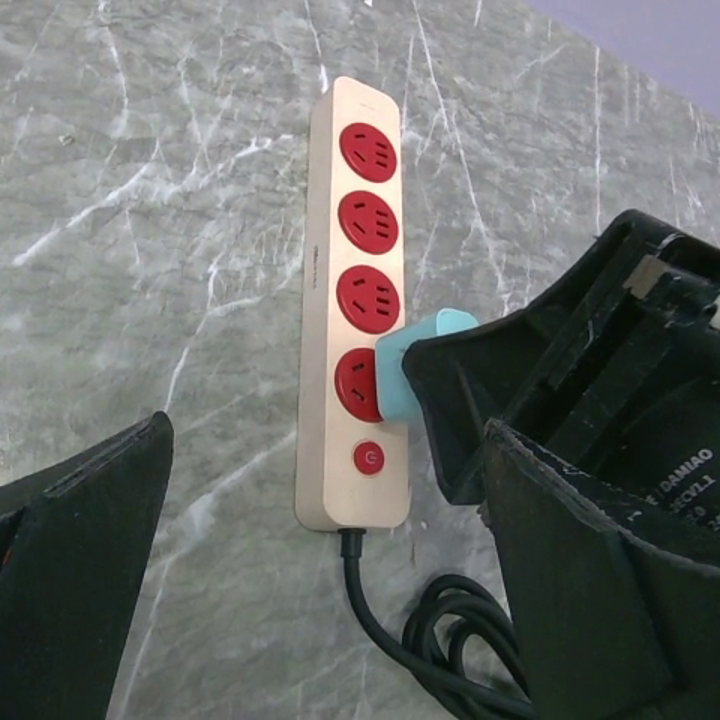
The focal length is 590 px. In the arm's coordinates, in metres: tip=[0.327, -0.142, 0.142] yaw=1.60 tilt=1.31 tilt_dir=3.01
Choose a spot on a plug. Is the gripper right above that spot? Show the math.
Plug: pixel (393, 384)
Where the gripper would land: (179, 499)
Offset right in the image ≈ 0.070 m
Offset up in the image ≈ 0.049 m
Image right, in the arm's axes = (cos(yaw), sin(yaw)) = (cos(1.60), sin(1.60)) = (-0.029, 1.000)
Image up, in the arm's axes = (-sin(yaw), cos(yaw)) = (-1.000, -0.029)
Move = offset right × image right + offset up × image up = 0.070 × (-0.029, 1.000) + 0.049 × (-1.000, -0.029) = (-0.051, 0.069) m
Target = tip + move = (0.327, -0.142) + (-0.051, 0.069) = (0.276, -0.073) m
Length of the move = √((-0.051)² + 0.069²) = 0.086 m
Lined up (within 0.02 m)? 0.086 ≥ 0.02, so no
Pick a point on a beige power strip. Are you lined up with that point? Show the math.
Beige power strip: pixel (351, 210)
Where the gripper would land: (179, 499)
Offset right in the image ≈ 0.060 m
Offset up in the image ≈ 0.149 m
Image right, in the arm's axes = (cos(yaw), sin(yaw)) = (cos(1.60), sin(1.60)) = (-0.029, 1.000)
Image up, in the arm's axes = (-sin(yaw), cos(yaw)) = (-1.000, -0.029)
Move = offset right × image right + offset up × image up = 0.060 × (-0.029, 1.000) + 0.149 × (-1.000, -0.029) = (-0.151, 0.056) m
Target = tip + move = (0.327, -0.142) + (-0.151, 0.056) = (0.176, -0.086) m
Length of the move = √((-0.151)² + 0.056²) = 0.161 m
Lined up (within 0.02 m)? 0.161 ≥ 0.02, so no
